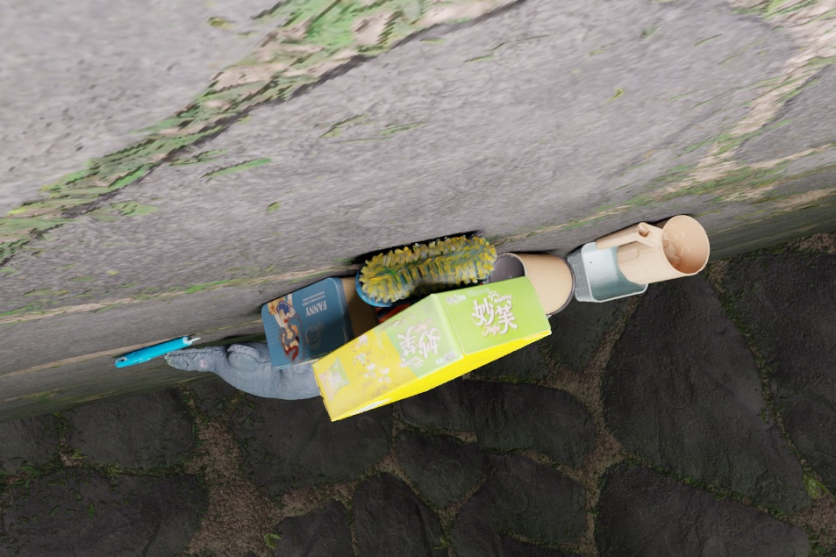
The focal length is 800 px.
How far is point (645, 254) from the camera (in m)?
1.10
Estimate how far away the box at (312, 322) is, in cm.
95.9
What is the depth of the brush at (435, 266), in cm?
81.1
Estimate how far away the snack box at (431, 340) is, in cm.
85.4
